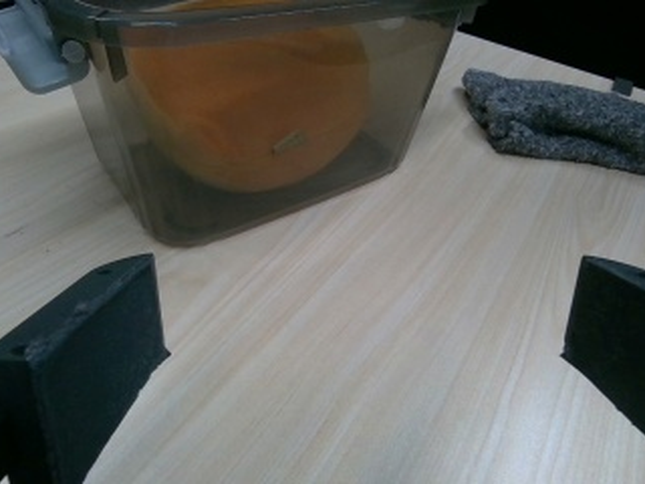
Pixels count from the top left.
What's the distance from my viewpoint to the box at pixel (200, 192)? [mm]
230mm
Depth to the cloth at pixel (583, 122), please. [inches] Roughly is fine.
14in
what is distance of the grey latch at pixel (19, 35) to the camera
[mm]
170mm
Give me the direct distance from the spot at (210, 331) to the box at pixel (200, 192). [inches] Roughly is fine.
3in
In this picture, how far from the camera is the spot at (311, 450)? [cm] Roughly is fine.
18cm
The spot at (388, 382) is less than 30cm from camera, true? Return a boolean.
true
